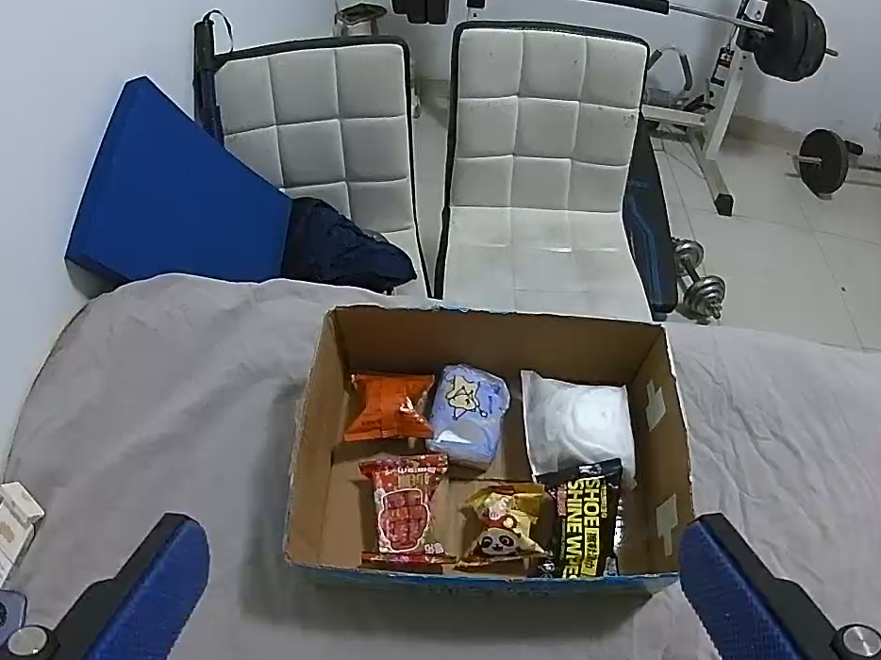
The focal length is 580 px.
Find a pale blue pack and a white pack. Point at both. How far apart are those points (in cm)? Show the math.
Pale blue pack: pixel (468, 414), depth ~ 56.3 cm
White pack: pixel (579, 421), depth ~ 53.4 cm
Offset in the image plane ~ 10.4 cm
Depth offset = 56.3 - 53.4 = 2.9 cm
Straight-line distance = sqrt(offset in the image plane**2 + depth offset**2) = sqrt(10.4**2 + 2.9**2) = 10.8 cm
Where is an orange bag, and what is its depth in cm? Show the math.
Pixel: (386, 407)
Edges: (385, 440), (387, 374)
Apparent size = sqrt((387 - 385)**2 + (440 - 374)**2) = 66 px
Real size ~ 6.6 cm
Distance = focal length * real size / apparent size = 580 * 6.6 / 66 = 58.0 cm
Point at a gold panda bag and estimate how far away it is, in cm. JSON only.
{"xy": [506, 527], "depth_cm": 48.8}
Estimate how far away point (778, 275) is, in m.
1.75
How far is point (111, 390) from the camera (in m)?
0.58
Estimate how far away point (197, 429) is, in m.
0.58
